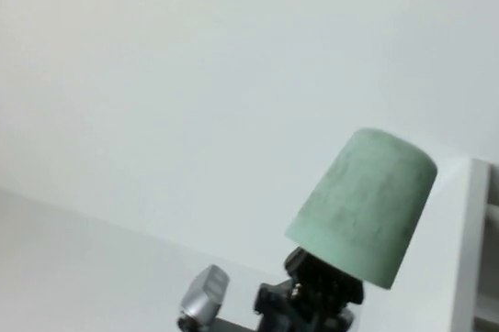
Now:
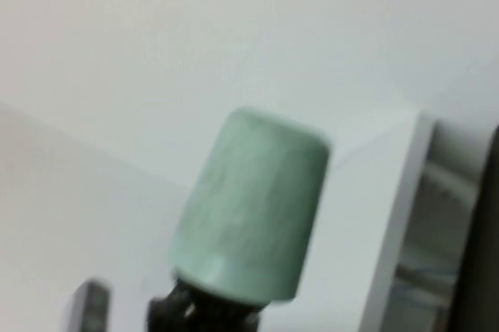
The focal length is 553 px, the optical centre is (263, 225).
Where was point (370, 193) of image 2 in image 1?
[439, 240]
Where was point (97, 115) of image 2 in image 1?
[184, 212]
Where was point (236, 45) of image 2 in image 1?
[291, 123]
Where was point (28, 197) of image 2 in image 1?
[130, 295]
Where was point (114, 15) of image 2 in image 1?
[186, 117]
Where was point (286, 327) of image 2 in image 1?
out of view
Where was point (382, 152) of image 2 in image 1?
[446, 200]
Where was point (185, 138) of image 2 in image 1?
[262, 221]
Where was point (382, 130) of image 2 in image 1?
[442, 179]
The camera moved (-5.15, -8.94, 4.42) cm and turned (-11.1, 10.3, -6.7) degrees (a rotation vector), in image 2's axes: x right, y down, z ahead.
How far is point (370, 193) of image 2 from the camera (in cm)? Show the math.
Same point in image 1: (439, 240)
Lens distortion: small
Corrected for the turn = (439, 240) rotated by (11.1, -10.3, 6.7) degrees = (339, 148)
Parallax in y = 148 - 193 = -45 px
Pixels from centre = 148 - 225 = -77 px
Depth = (focal length · move down - pixels from centre · move ahead) / parallax = (553 · (-8.94) - (-77) · 4.42) / (-45) = (-4943.82 - (-340.34)) / (-45) = -4603.48 / (-45) = 102.3 cm
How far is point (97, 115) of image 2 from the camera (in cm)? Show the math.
Same point in image 1: (184, 212)
Lens distortion: small
Corrected for the turn = (184, 212) rotated by (11.1, -10.3, 6.7) degrees = (84, 84)
Parallax in y = 84 - 115 = -31 px
Pixels from centre = 84 - 225 = -141 px
Depth = (focal length · move down - pixels from centre · move ahead) / parallax = (553 · (-8.94) - (-141) · 4.42) / (-31) = (-4943.82 - (-623.22)) / (-31) = -4320.6 / (-31) = 139.4 cm
